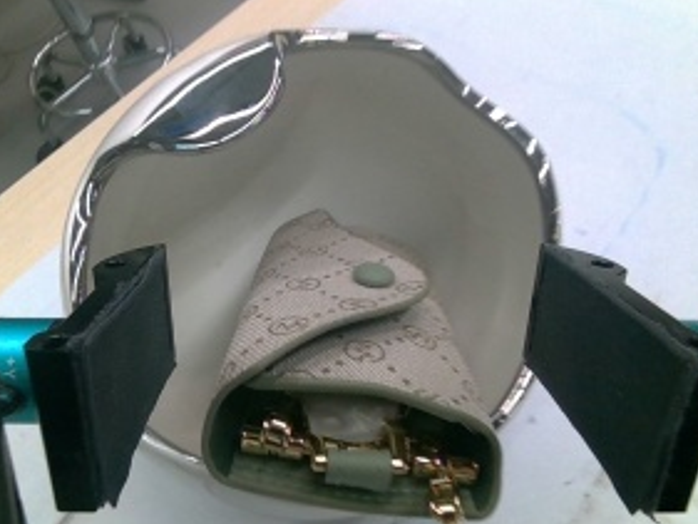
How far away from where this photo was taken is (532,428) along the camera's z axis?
202 mm

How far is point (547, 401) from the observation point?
0.679 feet

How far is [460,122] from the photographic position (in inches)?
6.30

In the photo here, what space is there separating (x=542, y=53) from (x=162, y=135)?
10.16 inches

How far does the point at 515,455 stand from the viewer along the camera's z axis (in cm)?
19.6

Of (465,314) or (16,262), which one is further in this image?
(16,262)

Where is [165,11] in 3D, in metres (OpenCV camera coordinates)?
(-0.443, -0.604, 1.267)

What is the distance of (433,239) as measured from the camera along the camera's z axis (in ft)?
0.577

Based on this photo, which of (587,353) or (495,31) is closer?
(587,353)

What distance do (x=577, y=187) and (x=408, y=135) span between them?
0.427ft

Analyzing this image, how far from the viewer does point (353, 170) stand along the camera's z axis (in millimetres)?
178

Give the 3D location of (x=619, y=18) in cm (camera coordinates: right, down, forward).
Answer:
(15.8, -14.3, 33.3)

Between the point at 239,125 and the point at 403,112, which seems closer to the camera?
the point at 239,125

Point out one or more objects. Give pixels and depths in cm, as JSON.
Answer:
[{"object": "bowl", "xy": [187, 189], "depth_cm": 15.7}]

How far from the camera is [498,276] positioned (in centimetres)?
16.4

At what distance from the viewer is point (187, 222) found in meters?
0.164

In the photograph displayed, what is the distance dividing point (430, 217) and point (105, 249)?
0.324 feet
